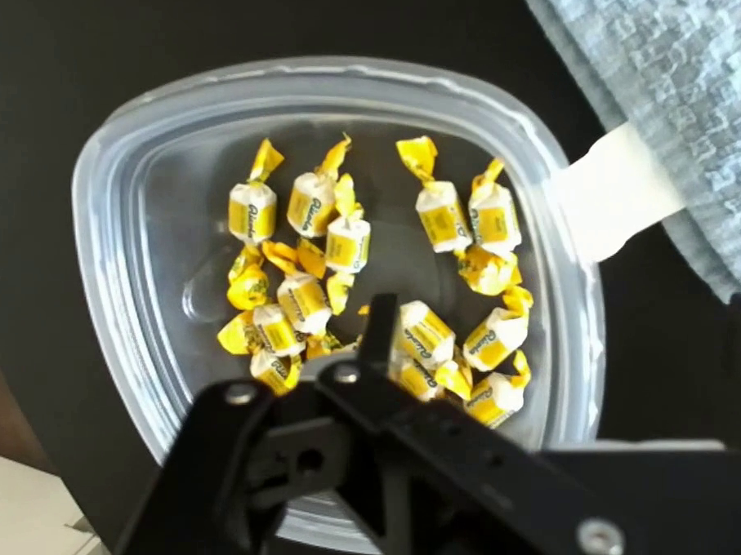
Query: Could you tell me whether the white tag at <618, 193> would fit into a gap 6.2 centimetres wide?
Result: Yes.
